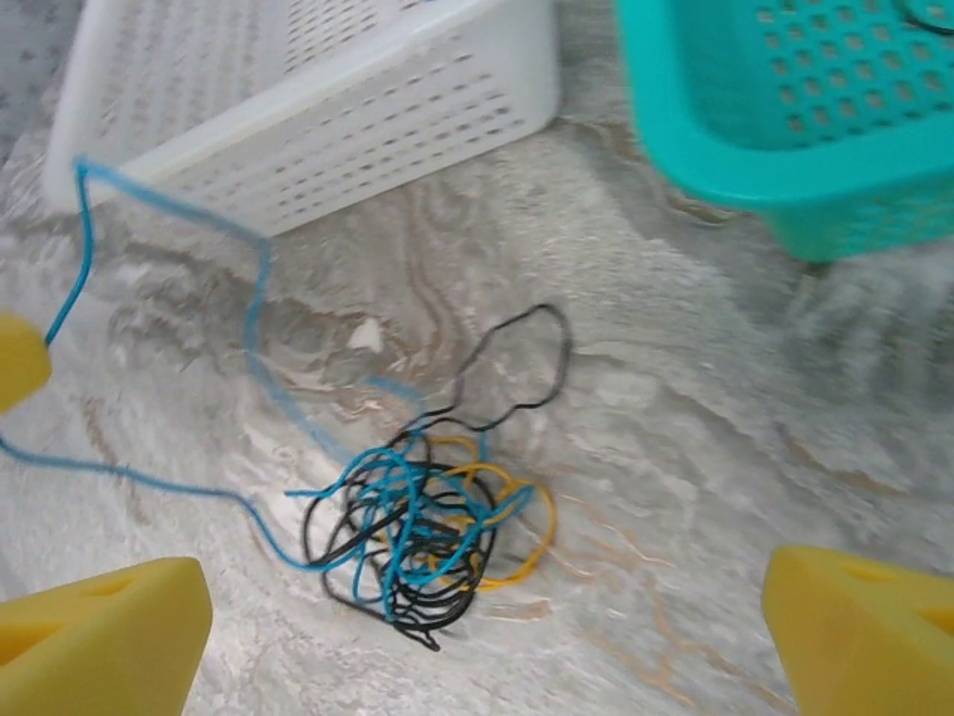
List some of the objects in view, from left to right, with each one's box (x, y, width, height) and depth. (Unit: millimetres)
- white plastic basket: [43, 0, 516, 236], 207 mm
- black string: [301, 303, 271, 349], 216 mm
- yellow string: [431, 436, 126, 156], 235 mm
- teal plastic basket: [617, 0, 337, 261], 222 mm

